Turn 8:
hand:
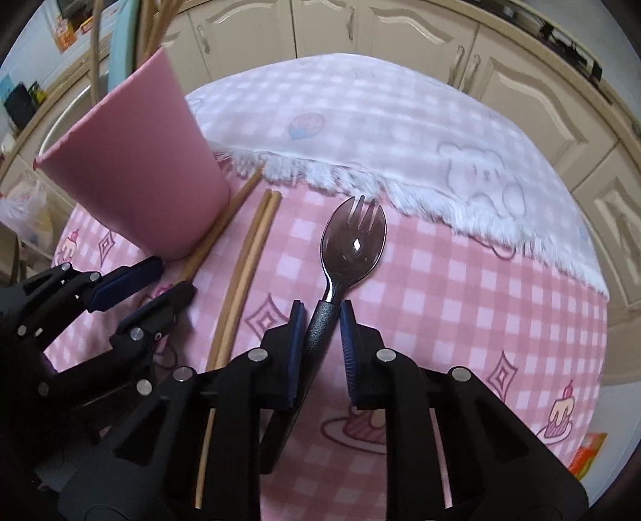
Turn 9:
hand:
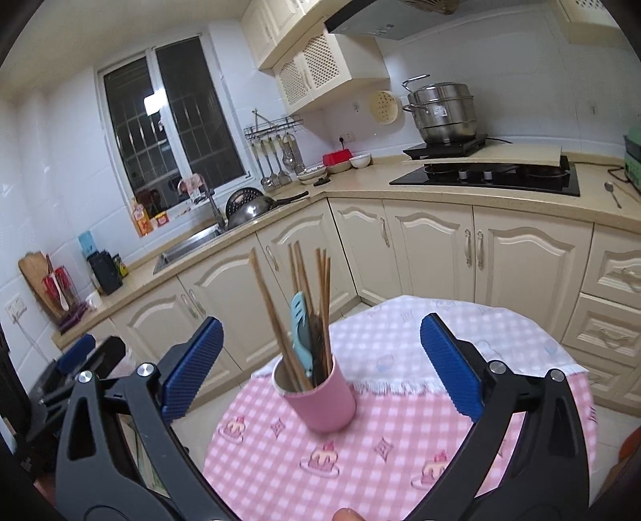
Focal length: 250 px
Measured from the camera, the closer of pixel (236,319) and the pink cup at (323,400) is the pink cup at (323,400).
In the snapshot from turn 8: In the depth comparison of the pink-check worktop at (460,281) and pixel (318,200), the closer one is the pink-check worktop at (460,281).
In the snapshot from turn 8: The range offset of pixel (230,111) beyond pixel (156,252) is 2.5 inches.
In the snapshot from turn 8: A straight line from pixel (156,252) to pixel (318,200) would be 4.3 inches long.
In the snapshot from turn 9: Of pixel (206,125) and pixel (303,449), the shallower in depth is pixel (303,449).
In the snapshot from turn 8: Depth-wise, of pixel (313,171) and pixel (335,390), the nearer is pixel (335,390).
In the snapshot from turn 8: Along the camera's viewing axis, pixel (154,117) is 2.8 inches out.
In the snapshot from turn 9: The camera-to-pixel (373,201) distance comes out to 40.4 inches.
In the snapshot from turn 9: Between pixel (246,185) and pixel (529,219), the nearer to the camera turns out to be pixel (529,219).
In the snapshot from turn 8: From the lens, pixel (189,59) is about 25.2 inches away.
